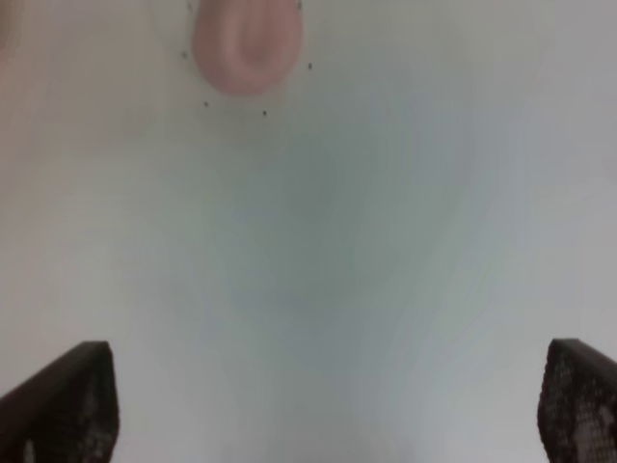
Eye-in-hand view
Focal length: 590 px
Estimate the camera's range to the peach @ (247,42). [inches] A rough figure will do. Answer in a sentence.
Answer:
The depth of the peach @ (247,42) is 13 in.
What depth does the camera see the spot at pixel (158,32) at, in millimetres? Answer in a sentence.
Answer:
In this image, the depth of the spot at pixel (158,32) is roughly 365 mm.
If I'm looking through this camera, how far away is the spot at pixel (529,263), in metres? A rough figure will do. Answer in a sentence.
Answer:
From where the picture was taken, the spot at pixel (529,263) is about 0.35 m away.
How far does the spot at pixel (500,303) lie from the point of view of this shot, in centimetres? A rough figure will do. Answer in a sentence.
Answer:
The estimated depth of the spot at pixel (500,303) from the camera is 35 cm.
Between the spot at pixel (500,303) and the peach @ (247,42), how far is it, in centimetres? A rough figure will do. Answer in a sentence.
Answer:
The real-world distance between the peach @ (247,42) and the spot at pixel (500,303) is approximately 21 cm.
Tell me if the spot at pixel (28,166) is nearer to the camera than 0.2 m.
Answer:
no
